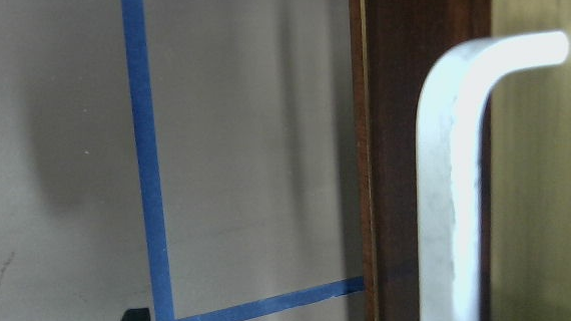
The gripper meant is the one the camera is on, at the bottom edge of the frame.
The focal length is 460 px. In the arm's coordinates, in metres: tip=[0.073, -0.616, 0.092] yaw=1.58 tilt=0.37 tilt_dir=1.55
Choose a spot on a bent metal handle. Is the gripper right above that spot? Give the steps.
Bent metal handle: pixel (461, 81)
Spot straight below the gripper: (213, 237)
Offset right in the image ≈ 0.035 m
Offset up in the image ≈ 0.078 m
Image right, in the arm's axes = (cos(yaw), sin(yaw)) = (cos(1.58), sin(1.58)) = (-0.009, 1.000)
Image up, in the arm's axes = (-sin(yaw), cos(yaw)) = (-1.000, -0.009)
Move = offset right × image right + offset up × image up = 0.035 × (-0.009, 1.000) + 0.078 × (-1.000, -0.009) = (-0.078, 0.034) m
Goal = tip + move = (0.073, -0.616) + (-0.078, 0.034) = (-0.005, -0.582) m
Distance to move = √((-0.078)² + 0.034²) = 0.085 m
Lined up (within 0.02 m)? 0.085 ≥ 0.02, so no
